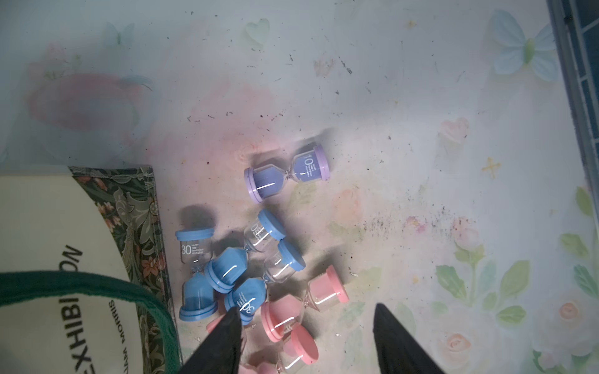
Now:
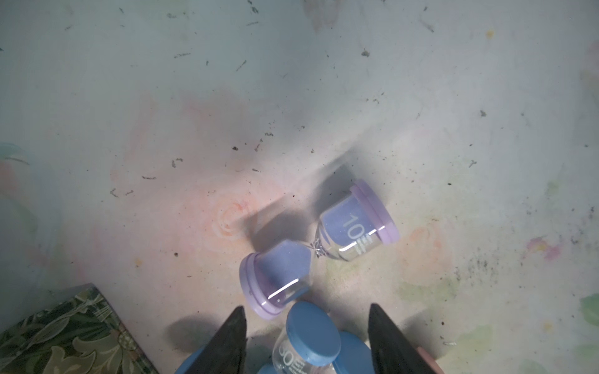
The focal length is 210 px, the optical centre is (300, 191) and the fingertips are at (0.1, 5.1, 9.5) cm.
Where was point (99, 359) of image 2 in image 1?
[134, 212]
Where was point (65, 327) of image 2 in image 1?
[127, 182]
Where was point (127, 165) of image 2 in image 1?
[202, 106]
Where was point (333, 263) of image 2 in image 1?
[295, 195]
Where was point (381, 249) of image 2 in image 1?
[323, 195]
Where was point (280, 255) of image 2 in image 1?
[267, 171]
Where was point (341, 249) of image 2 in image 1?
[300, 173]
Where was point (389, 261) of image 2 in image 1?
[327, 205]
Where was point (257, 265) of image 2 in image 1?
[254, 171]
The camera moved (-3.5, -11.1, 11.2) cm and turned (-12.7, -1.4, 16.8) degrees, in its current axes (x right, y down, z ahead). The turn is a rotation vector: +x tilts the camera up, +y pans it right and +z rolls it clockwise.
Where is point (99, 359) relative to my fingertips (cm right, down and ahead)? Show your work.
In image 1: (134, 212)
Lens distortion: small
Corrected for the turn = (134, 212) rotated by (12.7, 1.4, -16.8) degrees = (152, 211)
Disparity in y = 211 - 359 = -148 px
Pixels from centre = 211 - 191 = 20 px
Depth = (focal length · move down - pixels from centre · move ahead) / disparity = (210 · (-11.1) - 20 · 11.2) / (-148) = (-2331 - 224) / (-148) = -2555 / (-148) = 17.3 cm
Right of the camera ≈ -16.6 cm
Down from the camera ≈ 13.0 cm
Offset = (right, down, depth) - fingertips = (-16.6, 13.0, 17.3) - (0.1, 5.1, 9.5) = (-16.7, 7.9, 7.8) cm
Between the fingers? no
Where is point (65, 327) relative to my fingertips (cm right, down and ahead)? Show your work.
In image 1: (127, 182)
Lens distortion: small, but non-square pixels can throw off triangulation
Estimated depth ≈ 17.0 cm
Right of the camera ≈ -19.2 cm
Down from the camera ≈ 10.2 cm
Offset = (right, down, depth) - fingertips = (-19.2, 10.2, 17.0) - (0.1, 5.1, 9.5) = (-19.3, 5.1, 7.5) cm
Between the fingers? no
